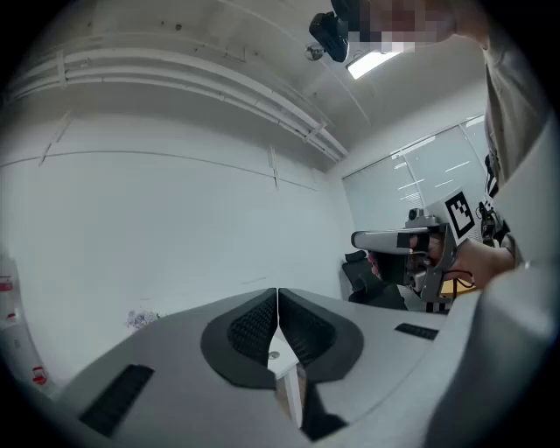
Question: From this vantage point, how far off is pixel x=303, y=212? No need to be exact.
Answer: 1.6 metres

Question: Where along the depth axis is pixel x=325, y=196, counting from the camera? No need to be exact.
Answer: 2.1 metres

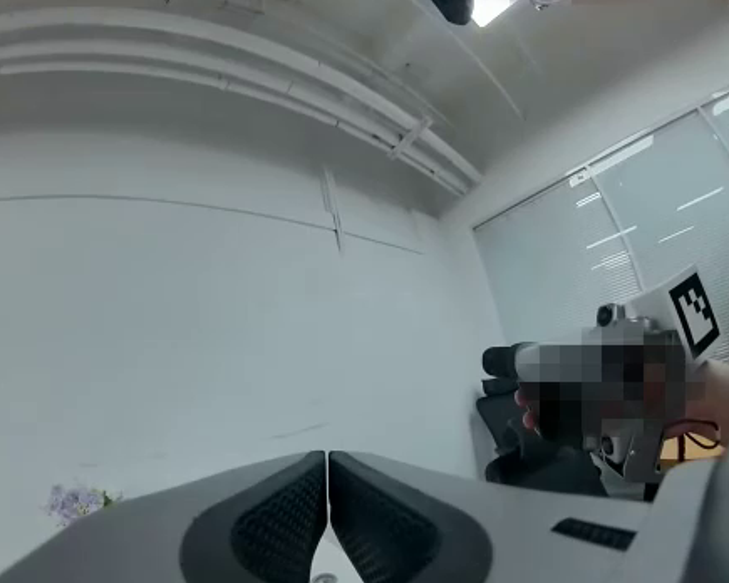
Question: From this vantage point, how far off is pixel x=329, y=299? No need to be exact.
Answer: 1.3 metres

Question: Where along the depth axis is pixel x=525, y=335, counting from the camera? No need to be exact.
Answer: 1.8 metres

